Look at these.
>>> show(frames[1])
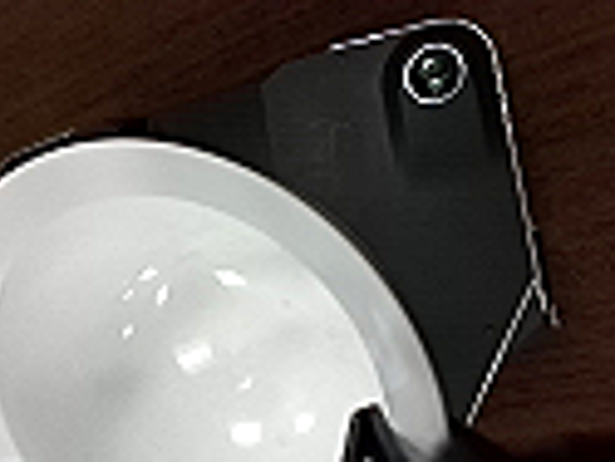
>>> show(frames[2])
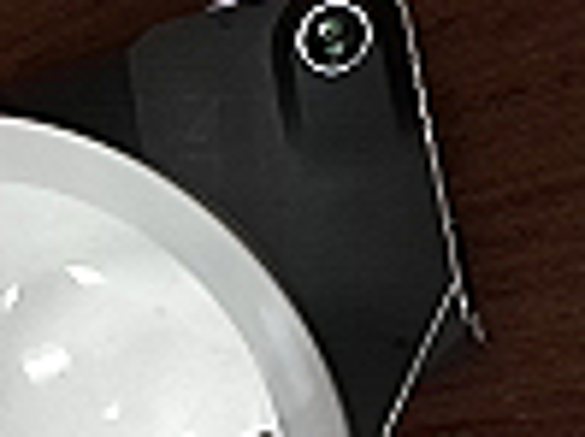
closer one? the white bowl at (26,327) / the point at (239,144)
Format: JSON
{"result": "white bowl at (26,327)"}
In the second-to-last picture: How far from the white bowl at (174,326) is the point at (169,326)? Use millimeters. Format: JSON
{"result_mm": 2}
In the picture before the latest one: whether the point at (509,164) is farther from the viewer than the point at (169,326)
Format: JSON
{"result": true}
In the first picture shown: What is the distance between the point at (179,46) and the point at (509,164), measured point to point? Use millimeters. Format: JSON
{"result_mm": 534}
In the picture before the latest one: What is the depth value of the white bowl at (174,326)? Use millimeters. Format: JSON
{"result_mm": 166}
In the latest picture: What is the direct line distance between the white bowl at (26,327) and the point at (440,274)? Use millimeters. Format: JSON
{"result_mm": 315}
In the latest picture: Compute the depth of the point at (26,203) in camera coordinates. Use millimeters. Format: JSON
{"result_mm": 139}
